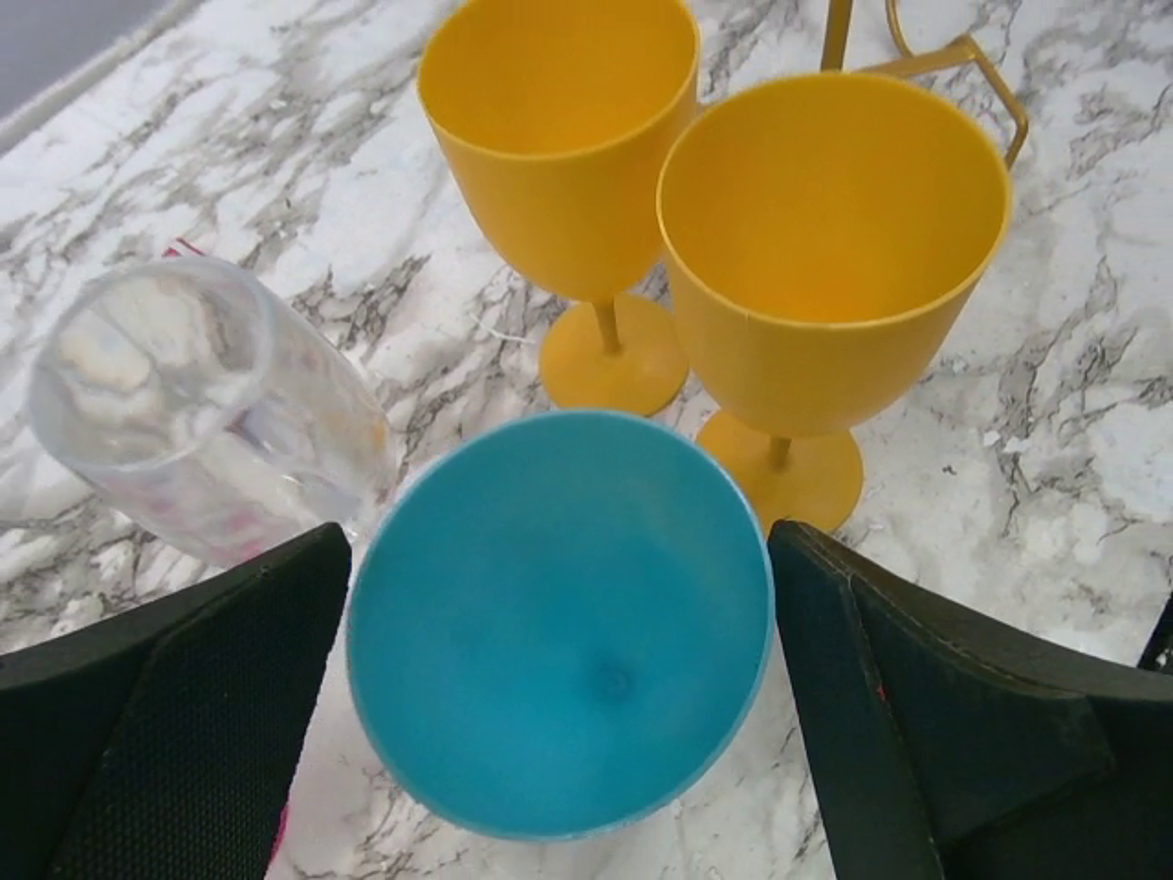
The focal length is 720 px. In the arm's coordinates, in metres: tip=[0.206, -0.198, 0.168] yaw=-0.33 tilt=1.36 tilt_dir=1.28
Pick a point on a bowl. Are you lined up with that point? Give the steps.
Bowl: at (559, 624)
Where the gripper would land, going straight down: (579, 580)
Error right in the picture ≈ -0.007 m
Error up in the picture ≈ -0.009 m
Picture right, in the arm's axes = (cos(yaw), sin(yaw)) = (cos(-0.33), sin(-0.33)) = (0.946, -0.324)
Picture up, in the arm's axes = (-sin(yaw), cos(yaw)) = (0.324, 0.946)
Move = error right * picture right + error up * picture up = -0.007 * (0.946, -0.324) + (-0.009) * (0.324, 0.946) = (-0.010, -0.006) m
Goal = tip + move = (0.206, -0.198) + (-0.010, -0.006) = (0.196, -0.204) m
Distance to move = sqrt((-0.010)^2 + (-0.006)^2) = 0.012 m
Lined up (within 0.02 m)? 0.012 < 0.02, so yes
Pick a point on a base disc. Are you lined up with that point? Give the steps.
Base disc: at (816, 486)
Where the gripper would land, going straight down: (579, 580)
Error right in the picture ≈ 0.084 m
Error up in the picture ≈ 0.076 m
Picture right, in the arm's axes = (cos(yaw), sin(yaw)) = (cos(-0.33), sin(-0.33)) = (0.946, -0.324)
Picture up, in the arm's axes = (-sin(yaw), cos(yaw)) = (0.324, 0.946)
Move = error right * picture right + error up * picture up = 0.084 * (0.946, -0.324) + 0.076 * (0.324, 0.946) = (0.104, 0.045) m
Goal = tip + move = (0.206, -0.198) + (0.104, 0.045) = (0.310, -0.153) m
Distance to move = sqrt(0.104^2 + 0.045^2) = 0.113 m
Lined up (within 0.02 m)? 0.113 >= 0.02, so no
